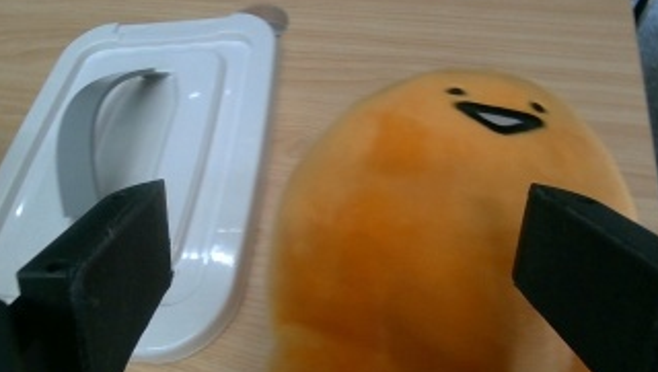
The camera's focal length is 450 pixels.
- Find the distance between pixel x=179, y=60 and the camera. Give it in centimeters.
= 30.7
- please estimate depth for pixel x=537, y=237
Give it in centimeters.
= 9.4
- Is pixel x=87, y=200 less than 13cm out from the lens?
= No.
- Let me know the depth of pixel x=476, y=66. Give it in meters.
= 0.287
